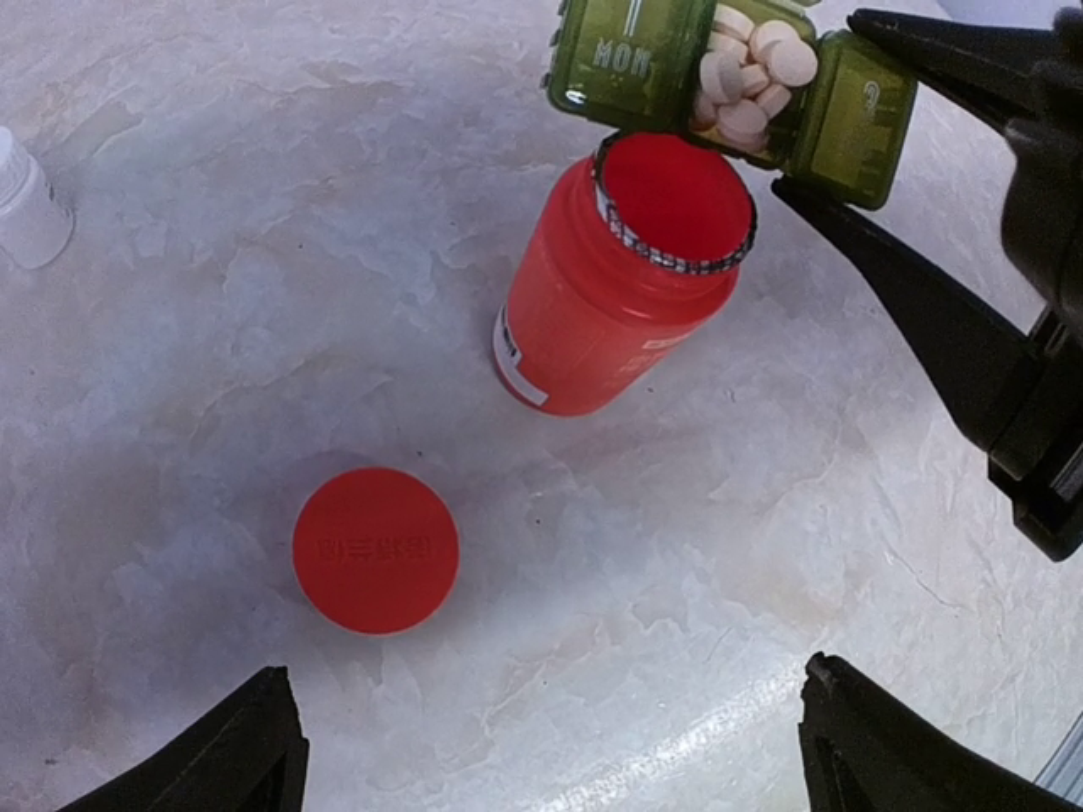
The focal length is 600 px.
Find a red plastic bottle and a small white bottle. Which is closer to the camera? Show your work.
Red plastic bottle: at (645, 232), depth ≈ 12.5 cm
Small white bottle: at (36, 224), depth ≈ 16.2 cm
Compare the depths: 12.5 < 16.2
Closer: red plastic bottle
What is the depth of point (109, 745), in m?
0.144
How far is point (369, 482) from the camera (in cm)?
17.6
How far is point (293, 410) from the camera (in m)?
0.194
